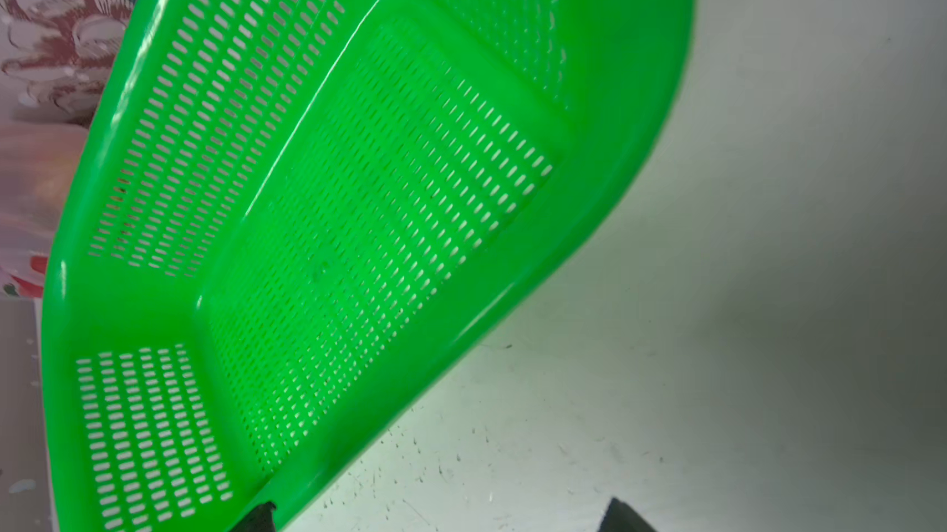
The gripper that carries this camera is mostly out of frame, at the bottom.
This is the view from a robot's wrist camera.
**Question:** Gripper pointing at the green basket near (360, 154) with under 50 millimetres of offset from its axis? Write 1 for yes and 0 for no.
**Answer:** 0

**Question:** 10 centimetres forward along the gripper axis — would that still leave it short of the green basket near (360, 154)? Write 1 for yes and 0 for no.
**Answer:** 1

